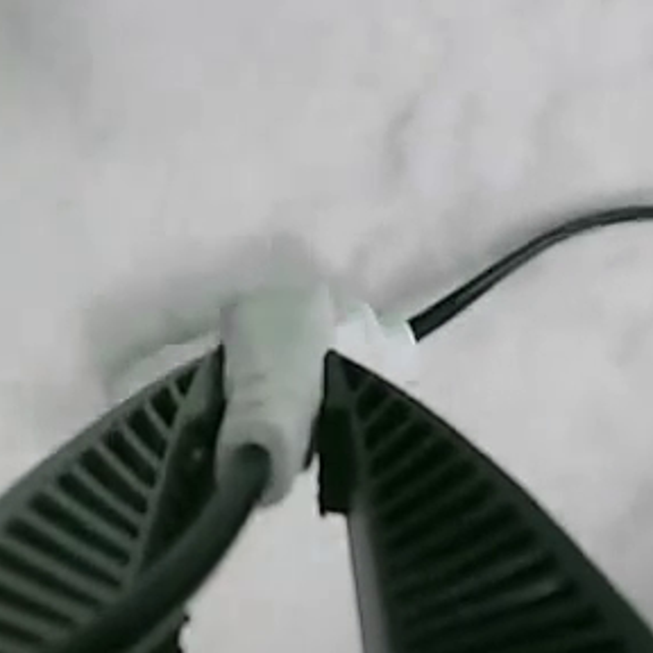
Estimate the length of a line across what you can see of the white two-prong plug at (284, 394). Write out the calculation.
Physical size ≈ 1.2 cm
Opposite edges: (225, 393), (320, 396)
Size in the image = √((320 - 225)² + (396 - 393)²) = 95 px
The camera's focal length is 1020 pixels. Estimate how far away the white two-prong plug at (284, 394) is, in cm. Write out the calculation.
Depth = focal length · physical size / size in the image = 1020 · 1.2 / 95 = 12.9 cm
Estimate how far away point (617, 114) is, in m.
0.224
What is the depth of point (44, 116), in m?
0.190
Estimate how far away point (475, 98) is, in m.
0.214
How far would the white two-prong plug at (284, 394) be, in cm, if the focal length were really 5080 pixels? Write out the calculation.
Depth = focal length · physical size / size in the image = 5080 · 1.2 / 95 = 64.2 cm
